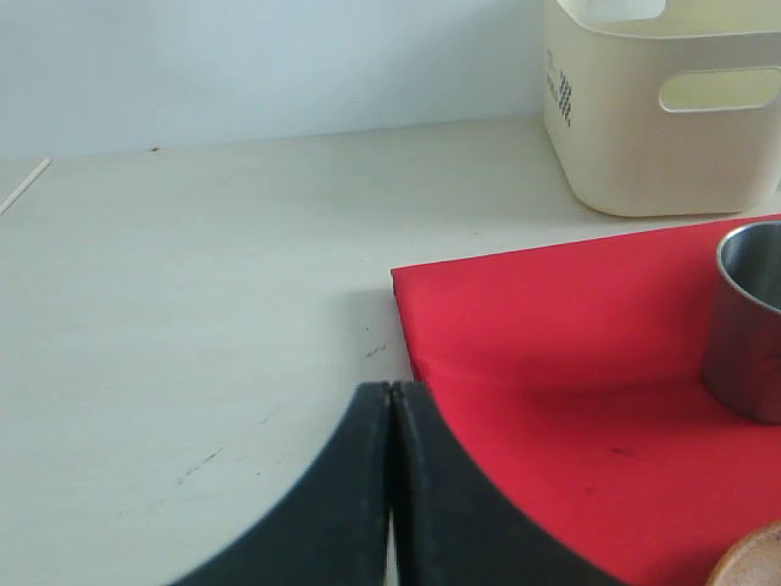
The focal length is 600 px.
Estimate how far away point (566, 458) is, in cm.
29.9
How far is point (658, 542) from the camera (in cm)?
26.0
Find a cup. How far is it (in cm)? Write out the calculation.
Pixel: (741, 363)
Edge pixels: (741, 227), (741, 414)
Apparent size = 414 − 227 = 187 px
Physical size ≈ 9.5 cm
Distance from the camera = focal length × physical size ÷ apparent size = 600 × 9.5 ÷ 187 = 30.5 cm
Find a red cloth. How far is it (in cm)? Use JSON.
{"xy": [557, 354], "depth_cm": 34.9}
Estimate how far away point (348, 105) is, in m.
0.655
